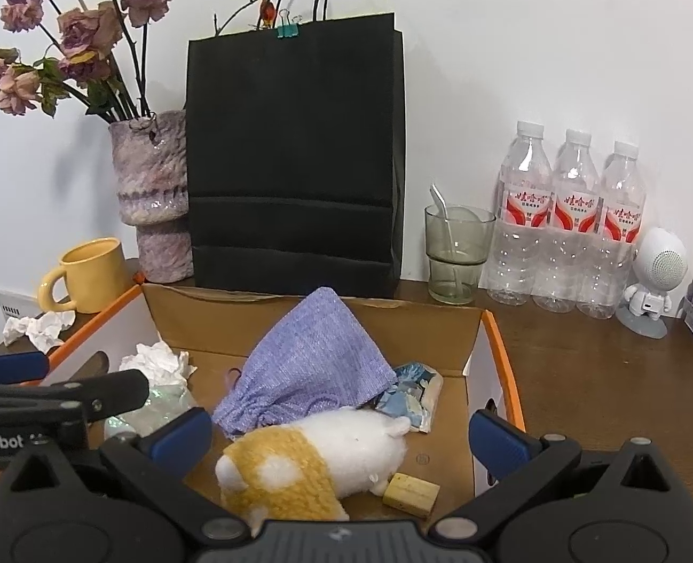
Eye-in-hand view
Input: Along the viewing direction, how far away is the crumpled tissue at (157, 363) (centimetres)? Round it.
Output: The crumpled tissue at (157, 363) sits about 31 centimetres away.
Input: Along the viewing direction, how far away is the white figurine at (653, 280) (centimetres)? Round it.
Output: The white figurine at (653, 280) sits about 39 centimetres away.
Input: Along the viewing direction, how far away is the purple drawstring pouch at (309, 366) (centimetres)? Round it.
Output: The purple drawstring pouch at (309, 366) sits about 28 centimetres away.
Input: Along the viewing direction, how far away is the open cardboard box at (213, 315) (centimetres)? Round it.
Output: The open cardboard box at (213, 315) sits about 36 centimetres away.
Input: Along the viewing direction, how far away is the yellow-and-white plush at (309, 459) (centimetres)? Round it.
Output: The yellow-and-white plush at (309, 459) sits about 20 centimetres away.
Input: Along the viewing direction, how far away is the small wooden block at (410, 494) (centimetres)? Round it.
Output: The small wooden block at (410, 494) sits about 22 centimetres away.
